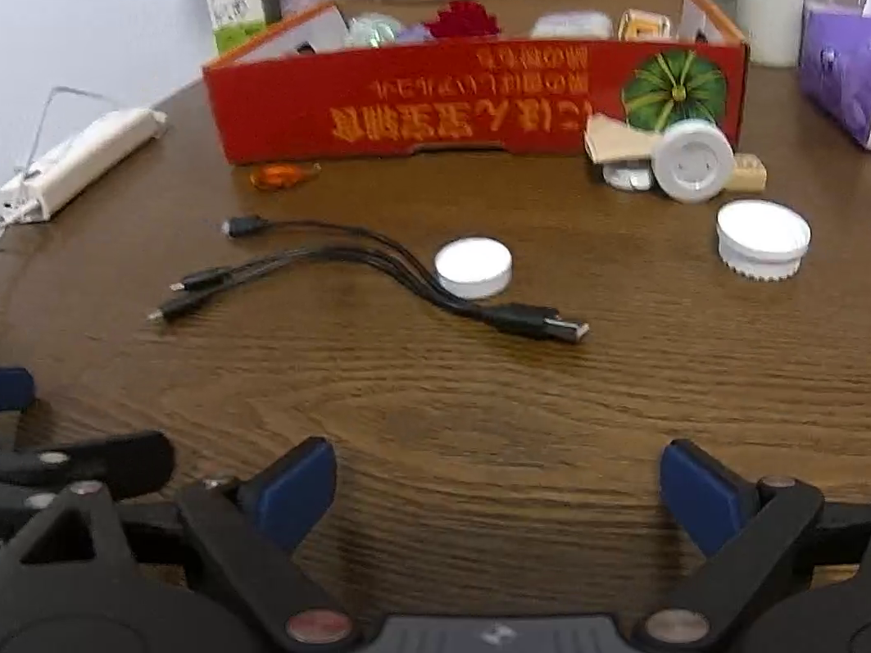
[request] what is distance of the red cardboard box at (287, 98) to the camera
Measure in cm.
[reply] 34.1 cm
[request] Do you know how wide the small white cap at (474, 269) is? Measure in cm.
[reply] 3.1 cm
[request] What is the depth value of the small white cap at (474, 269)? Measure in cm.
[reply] 24.2 cm
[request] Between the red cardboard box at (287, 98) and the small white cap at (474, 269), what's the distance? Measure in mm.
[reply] 191 mm
